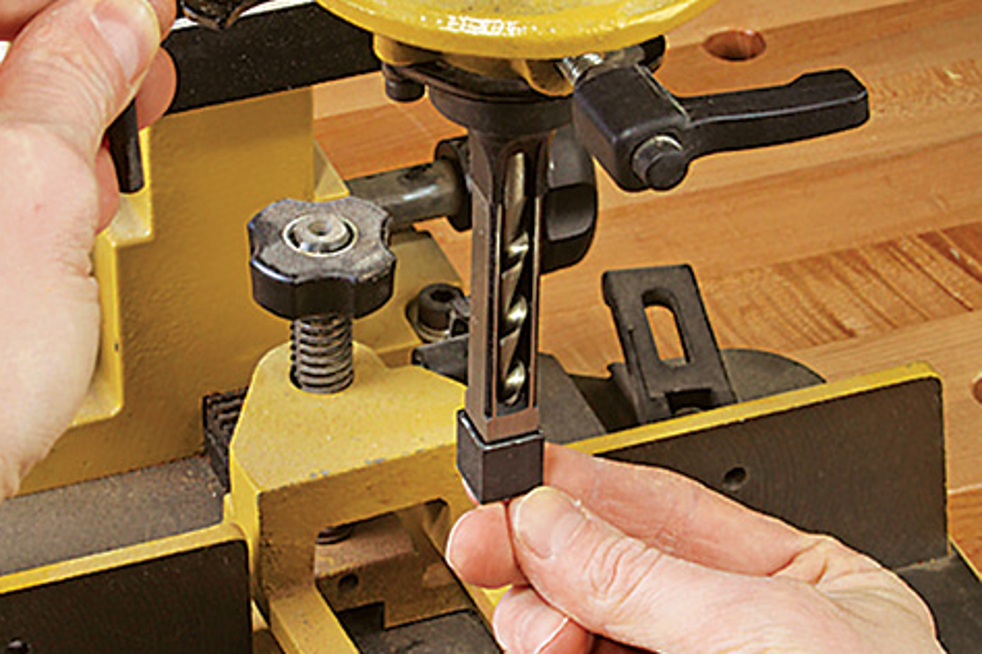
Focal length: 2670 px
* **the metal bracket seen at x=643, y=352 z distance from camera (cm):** 87
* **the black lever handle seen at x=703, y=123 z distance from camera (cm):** 58
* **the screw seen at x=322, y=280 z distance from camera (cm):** 74
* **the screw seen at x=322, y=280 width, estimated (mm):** 39
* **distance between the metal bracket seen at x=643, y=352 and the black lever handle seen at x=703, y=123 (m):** 0.29
